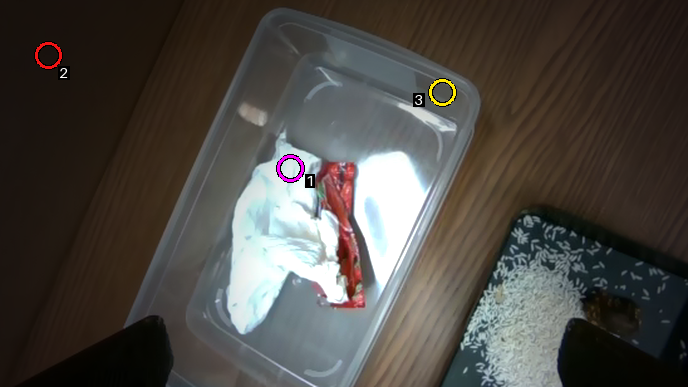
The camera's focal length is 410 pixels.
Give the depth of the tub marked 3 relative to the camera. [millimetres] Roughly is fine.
314 millimetres
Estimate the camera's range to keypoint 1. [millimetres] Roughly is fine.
388 millimetres
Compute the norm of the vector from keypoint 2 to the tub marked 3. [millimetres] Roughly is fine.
348 millimetres
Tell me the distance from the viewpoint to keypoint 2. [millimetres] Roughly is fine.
372 millimetres
